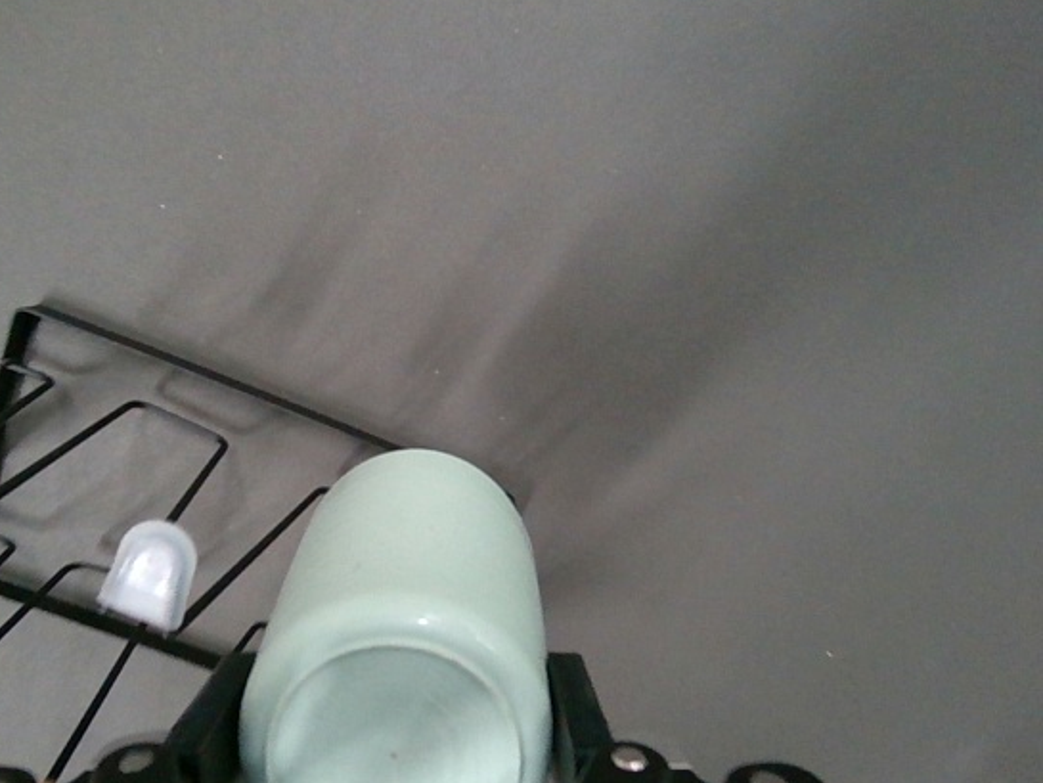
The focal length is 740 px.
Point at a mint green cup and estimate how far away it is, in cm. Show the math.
Pixel: (395, 720)
Endpoints: (253, 671), (544, 671)
Span in pixels = 544 - 253 = 291 px
Actual span: about 4.9 cm
Distance from the camera = focal length * actual span / span in pixels = 740 * 4.9 / 291 = 12.5 cm
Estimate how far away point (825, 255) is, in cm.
31.1
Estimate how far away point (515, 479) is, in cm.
33.0
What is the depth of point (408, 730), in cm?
12.0
